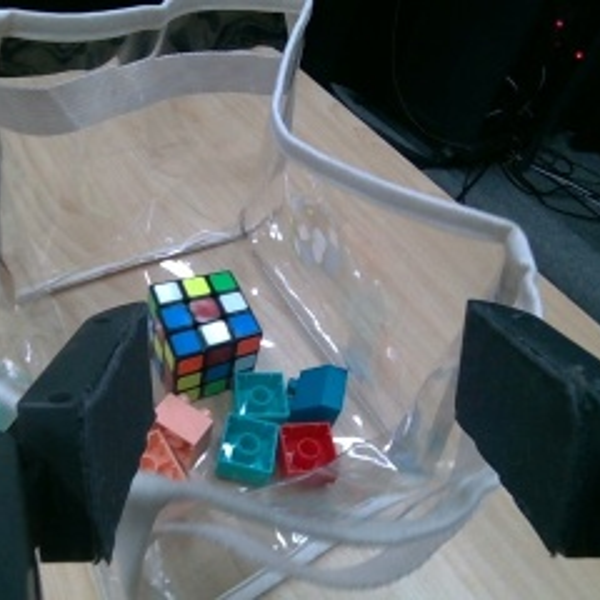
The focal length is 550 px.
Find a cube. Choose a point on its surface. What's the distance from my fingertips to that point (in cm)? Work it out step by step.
Where the fingertips would meet: at (302, 332), depth ≈ 11.2 cm
Cube: at (206, 331), depth ≈ 31.7 cm
Ahead = object depth - fingertip depth = 31.7 - 11.2 = 20.5 cm
Right of the fingertips ≈ -4.0 cm
Down from the fingertips ≈ 1.1 cm
Total distance = sqrt(ahead^2 + right^2 + down^2) = sqrt(20.5^2 + (-4.0)^2 + 1.1^2) = 20.9 cm
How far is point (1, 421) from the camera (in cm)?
30.0
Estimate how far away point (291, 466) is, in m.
0.31
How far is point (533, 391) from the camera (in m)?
0.08
